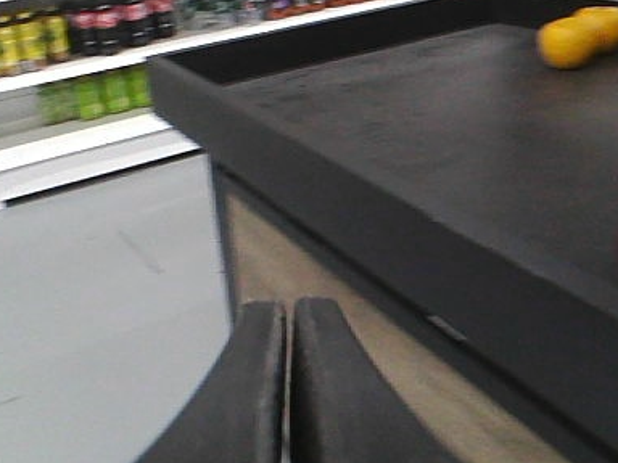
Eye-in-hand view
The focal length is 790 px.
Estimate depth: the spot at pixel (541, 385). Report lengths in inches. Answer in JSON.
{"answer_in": 22.8}
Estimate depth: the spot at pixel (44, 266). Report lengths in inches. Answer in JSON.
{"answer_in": 92.9}
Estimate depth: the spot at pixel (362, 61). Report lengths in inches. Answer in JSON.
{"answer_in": 54.5}
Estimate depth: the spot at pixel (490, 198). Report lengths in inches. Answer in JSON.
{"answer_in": 32.7}
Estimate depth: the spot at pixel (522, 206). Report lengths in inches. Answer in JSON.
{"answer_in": 31.6}
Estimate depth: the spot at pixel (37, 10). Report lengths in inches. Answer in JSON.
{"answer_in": 113.9}
